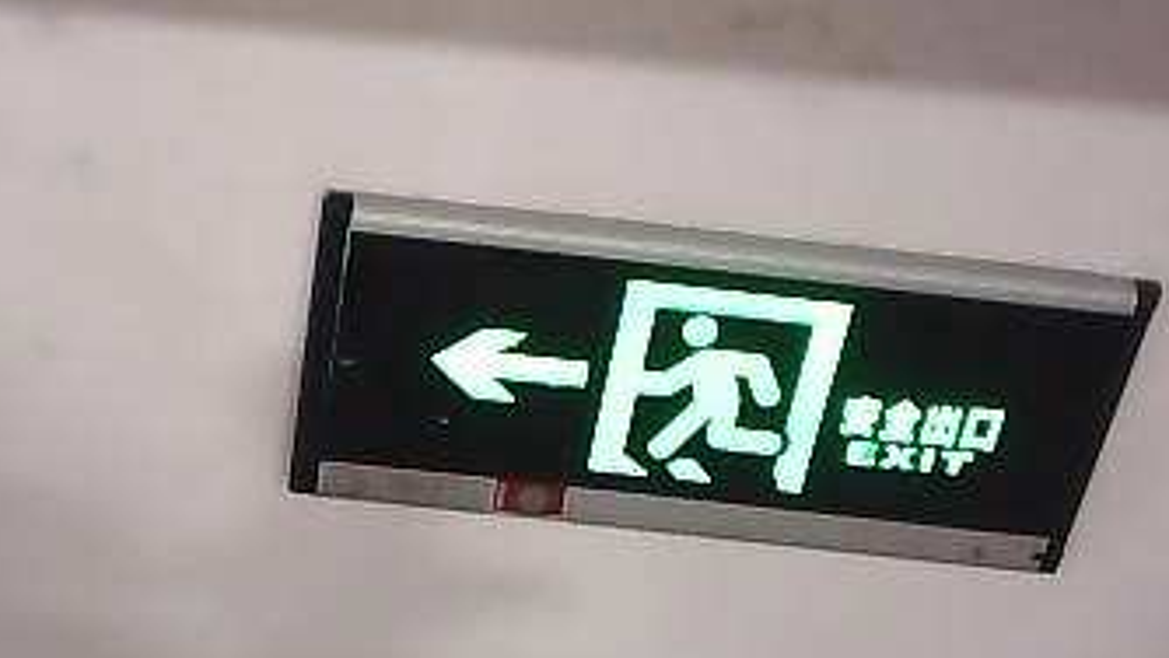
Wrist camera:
The longest measurement of the green exit sign seen at (502, 358) is around 378 mm.
